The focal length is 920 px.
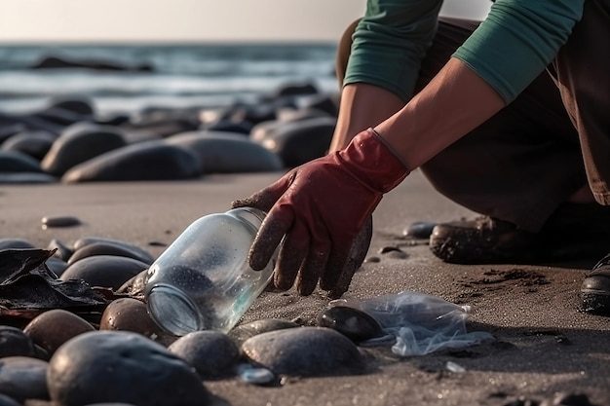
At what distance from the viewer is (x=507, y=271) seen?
278 cm

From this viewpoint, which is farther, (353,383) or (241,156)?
(241,156)

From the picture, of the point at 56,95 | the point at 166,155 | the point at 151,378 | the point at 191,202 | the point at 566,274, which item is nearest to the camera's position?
the point at 151,378

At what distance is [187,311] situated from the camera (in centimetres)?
207

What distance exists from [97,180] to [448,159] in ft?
10.9

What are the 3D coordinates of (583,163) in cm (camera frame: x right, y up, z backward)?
(87, 12, -286)

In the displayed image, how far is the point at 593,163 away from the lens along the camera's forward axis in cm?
241

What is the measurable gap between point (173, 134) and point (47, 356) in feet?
23.1

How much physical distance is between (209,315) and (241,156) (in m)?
4.43

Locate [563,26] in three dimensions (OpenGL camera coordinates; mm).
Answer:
(603, 411, -2133)

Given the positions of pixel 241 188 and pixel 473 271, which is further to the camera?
pixel 241 188

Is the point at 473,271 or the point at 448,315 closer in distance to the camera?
the point at 448,315

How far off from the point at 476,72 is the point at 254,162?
4.49 meters

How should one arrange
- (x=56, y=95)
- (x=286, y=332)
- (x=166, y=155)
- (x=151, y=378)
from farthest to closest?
(x=56, y=95), (x=166, y=155), (x=286, y=332), (x=151, y=378)

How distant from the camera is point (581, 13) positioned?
2186mm

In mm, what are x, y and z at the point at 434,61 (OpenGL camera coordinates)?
(410, 449, -2910)

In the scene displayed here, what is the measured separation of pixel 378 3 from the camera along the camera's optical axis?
9.09 ft

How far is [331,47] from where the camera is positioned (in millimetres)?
52062

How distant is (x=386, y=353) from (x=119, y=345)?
617 millimetres

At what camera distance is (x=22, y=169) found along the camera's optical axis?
629 cm

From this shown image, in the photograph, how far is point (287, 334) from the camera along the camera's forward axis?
6.21 ft

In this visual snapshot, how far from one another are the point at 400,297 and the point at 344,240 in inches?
10.5

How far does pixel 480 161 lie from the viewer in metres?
2.98
